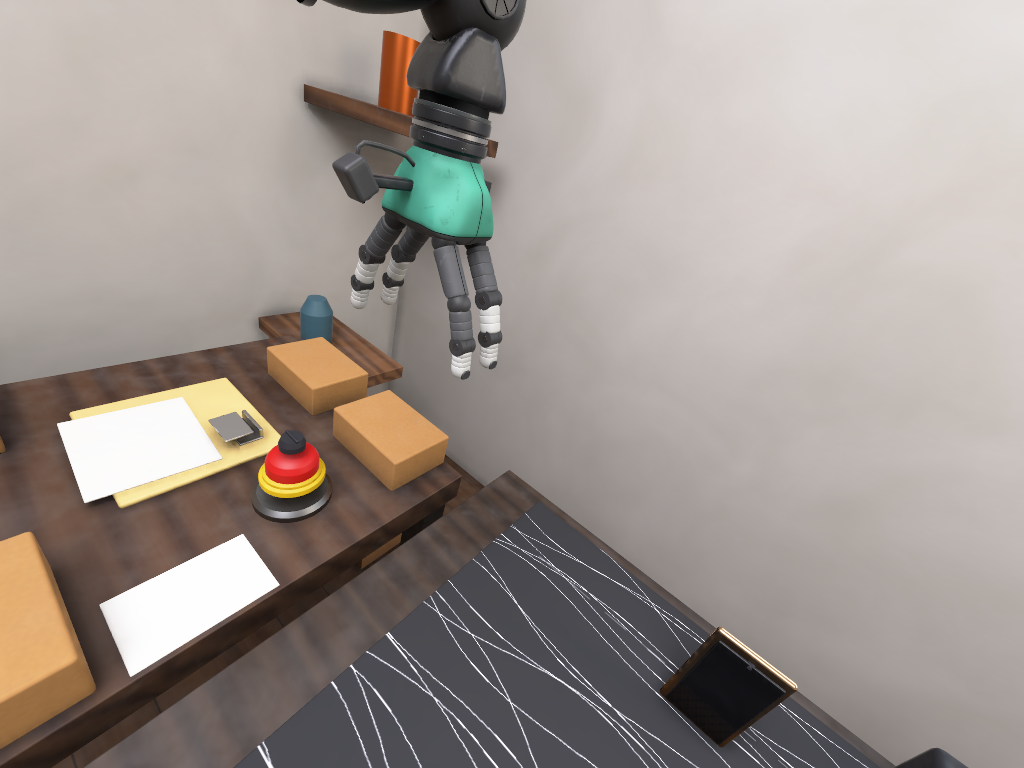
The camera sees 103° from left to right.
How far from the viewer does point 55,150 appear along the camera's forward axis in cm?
81.8

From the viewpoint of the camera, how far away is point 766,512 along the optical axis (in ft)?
3.420

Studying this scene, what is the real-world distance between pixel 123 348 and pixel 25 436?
0.668 metres

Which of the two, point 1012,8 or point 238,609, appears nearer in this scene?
point 238,609

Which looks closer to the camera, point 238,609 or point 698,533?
point 238,609

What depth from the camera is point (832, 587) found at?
0.996 metres

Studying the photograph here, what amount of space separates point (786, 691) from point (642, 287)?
89.6 centimetres

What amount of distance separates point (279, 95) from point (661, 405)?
1311 mm

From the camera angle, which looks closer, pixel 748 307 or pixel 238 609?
pixel 238 609

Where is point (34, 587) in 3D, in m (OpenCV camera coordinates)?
(-0.417, 0.178, 0.353)

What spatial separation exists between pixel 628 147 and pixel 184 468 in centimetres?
111.7

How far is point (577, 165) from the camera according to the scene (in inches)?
43.28

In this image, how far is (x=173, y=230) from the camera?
3.364 feet

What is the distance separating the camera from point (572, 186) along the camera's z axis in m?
1.123

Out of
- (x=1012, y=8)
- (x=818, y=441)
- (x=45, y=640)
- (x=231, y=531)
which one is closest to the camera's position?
(x=45, y=640)

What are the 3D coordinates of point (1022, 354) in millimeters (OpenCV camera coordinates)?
(898, -52, 712)

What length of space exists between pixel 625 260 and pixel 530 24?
2.209 ft

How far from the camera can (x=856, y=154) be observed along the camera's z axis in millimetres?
771

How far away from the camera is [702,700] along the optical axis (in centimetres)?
42.7

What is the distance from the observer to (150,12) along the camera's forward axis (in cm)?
82.5

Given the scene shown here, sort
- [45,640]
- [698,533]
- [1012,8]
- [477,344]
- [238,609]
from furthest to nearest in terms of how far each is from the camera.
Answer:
[477,344] > [698,533] > [1012,8] > [238,609] > [45,640]

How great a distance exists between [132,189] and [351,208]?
560 millimetres

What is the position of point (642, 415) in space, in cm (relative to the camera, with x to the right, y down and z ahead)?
(38.0, 9.2, 117.9)
